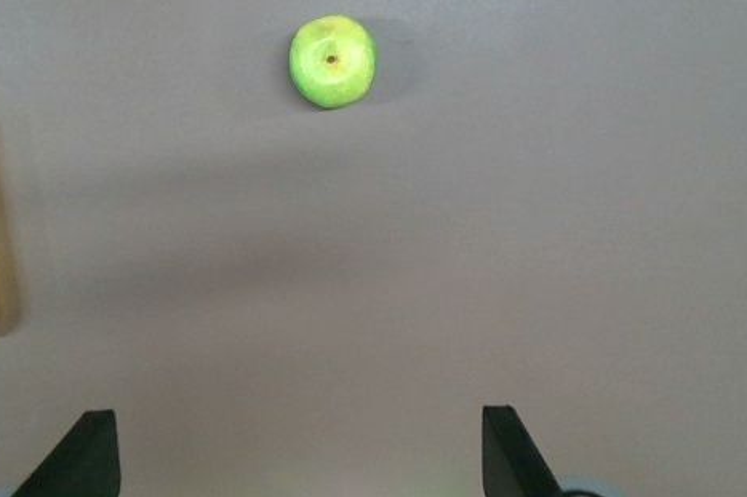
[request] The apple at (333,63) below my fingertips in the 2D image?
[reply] no
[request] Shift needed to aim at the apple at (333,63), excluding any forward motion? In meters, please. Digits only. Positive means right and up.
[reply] +0.008, +0.129
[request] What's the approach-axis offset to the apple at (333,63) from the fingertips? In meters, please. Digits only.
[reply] 0.385
